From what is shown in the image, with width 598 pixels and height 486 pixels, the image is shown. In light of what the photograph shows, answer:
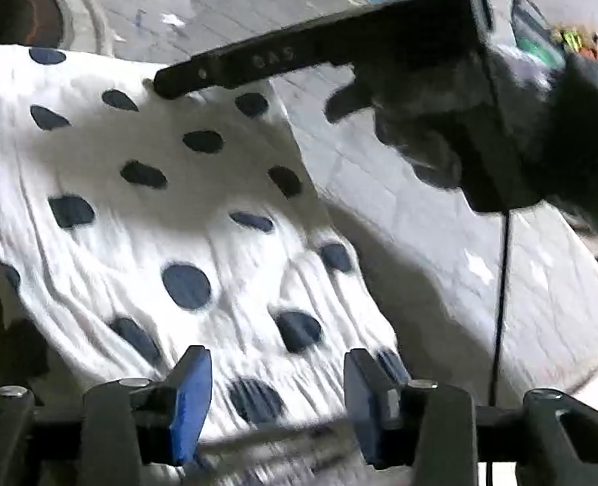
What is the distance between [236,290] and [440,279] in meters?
0.18

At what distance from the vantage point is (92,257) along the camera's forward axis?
19.7 cm

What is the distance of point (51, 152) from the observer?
0.721 feet

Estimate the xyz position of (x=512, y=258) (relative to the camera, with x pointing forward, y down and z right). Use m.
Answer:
(0.441, 0.014, 0.177)

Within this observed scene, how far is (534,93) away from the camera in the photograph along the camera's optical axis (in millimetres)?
268

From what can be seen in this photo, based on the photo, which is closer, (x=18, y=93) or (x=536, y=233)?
(x=18, y=93)

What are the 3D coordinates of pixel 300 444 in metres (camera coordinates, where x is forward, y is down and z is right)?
(0.207, 0.077, 0.001)

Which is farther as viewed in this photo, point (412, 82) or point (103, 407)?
point (412, 82)

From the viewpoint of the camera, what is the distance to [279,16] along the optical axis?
546 mm

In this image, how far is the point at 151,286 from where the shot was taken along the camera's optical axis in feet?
0.66

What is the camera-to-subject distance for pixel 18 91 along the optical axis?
232 millimetres

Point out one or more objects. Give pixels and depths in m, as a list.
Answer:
- polka-dot cloth (154, 213): 0.229 m

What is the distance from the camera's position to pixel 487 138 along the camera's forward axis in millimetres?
279

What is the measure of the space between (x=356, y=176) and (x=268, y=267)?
0.568ft

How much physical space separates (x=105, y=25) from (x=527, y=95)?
0.29 metres

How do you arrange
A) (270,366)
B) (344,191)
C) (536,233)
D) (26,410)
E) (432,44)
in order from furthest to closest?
(536,233) → (344,191) → (432,44) → (270,366) → (26,410)

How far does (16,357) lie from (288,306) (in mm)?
110

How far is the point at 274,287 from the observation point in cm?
23.6
